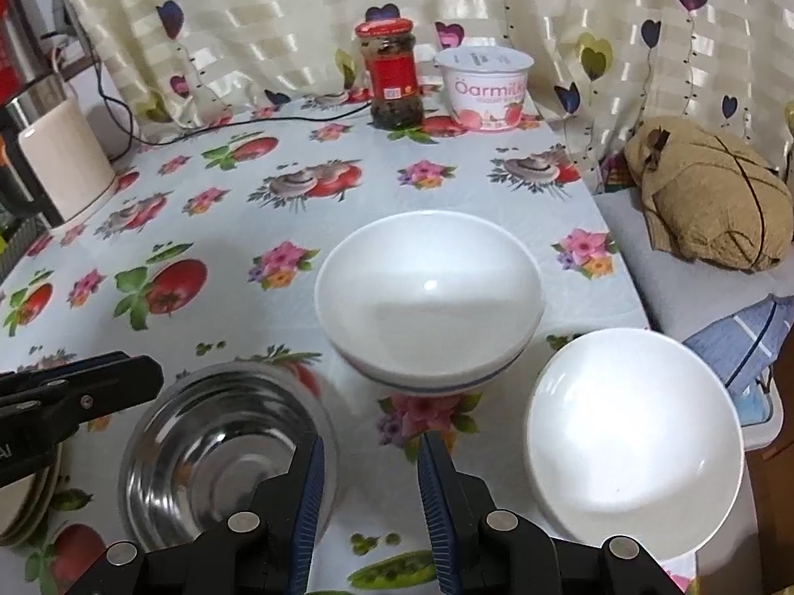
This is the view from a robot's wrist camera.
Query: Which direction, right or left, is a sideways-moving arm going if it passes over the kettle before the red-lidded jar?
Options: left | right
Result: right
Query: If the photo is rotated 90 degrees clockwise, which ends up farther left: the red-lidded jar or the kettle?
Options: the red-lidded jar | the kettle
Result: the kettle
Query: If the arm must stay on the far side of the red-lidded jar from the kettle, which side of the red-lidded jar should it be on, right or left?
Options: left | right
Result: right
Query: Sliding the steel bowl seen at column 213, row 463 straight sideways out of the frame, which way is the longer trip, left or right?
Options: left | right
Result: right
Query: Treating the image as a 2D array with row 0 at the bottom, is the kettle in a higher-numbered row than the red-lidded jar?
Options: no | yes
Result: no
